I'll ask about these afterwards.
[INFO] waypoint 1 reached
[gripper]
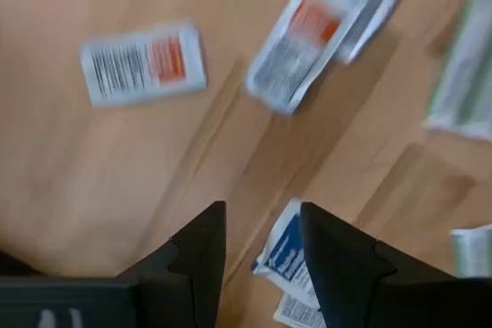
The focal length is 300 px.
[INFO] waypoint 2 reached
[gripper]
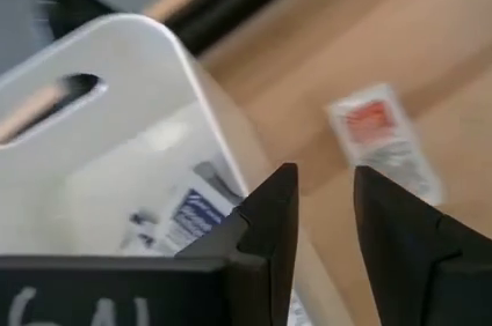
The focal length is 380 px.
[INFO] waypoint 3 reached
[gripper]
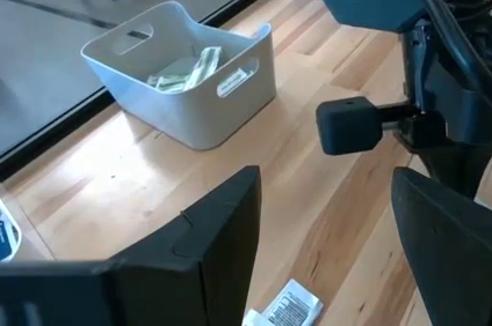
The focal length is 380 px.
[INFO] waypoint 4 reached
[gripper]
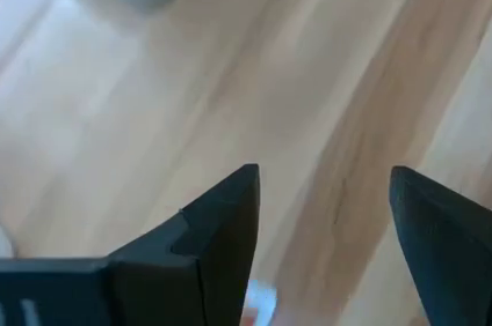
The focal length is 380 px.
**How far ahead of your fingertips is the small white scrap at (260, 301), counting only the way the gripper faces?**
4 centimeters

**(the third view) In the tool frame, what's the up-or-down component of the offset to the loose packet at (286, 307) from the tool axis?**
down 15 centimeters

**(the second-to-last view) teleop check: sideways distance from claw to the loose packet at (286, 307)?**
left 2 centimeters

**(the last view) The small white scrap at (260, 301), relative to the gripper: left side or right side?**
left

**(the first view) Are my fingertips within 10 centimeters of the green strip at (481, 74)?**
no

